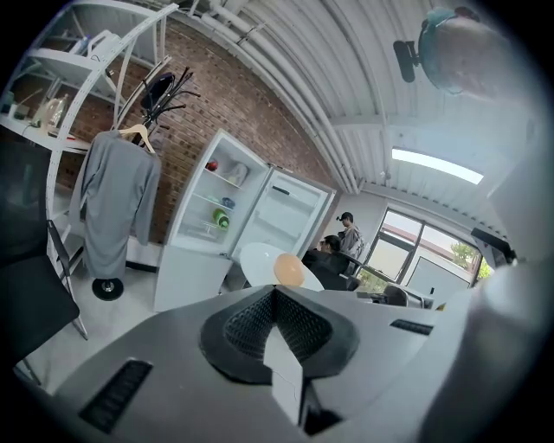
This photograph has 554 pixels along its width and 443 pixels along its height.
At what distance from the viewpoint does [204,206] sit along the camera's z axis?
1177 millimetres

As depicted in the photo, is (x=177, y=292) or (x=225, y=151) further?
(x=225, y=151)

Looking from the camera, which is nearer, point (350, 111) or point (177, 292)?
point (177, 292)

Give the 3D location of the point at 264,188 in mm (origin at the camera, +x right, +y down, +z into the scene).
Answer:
(-81, -254, 945)

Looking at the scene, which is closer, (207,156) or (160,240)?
(207,156)

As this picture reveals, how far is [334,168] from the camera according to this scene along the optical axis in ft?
7.44

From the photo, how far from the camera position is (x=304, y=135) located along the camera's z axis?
5.729 feet

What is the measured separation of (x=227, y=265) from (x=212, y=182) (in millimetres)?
766

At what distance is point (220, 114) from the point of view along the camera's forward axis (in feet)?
3.36

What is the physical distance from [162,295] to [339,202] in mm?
3619

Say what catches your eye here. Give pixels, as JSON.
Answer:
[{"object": "plate", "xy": [256, 259]}]

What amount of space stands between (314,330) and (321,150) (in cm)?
243.8

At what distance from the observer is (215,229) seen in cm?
102.7

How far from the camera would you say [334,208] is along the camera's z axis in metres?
3.10

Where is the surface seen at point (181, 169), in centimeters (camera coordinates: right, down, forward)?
(-87.8, -49.9, 101.9)

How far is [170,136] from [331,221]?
3344 mm

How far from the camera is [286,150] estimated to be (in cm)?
166.4

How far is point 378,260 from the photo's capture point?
8.350ft
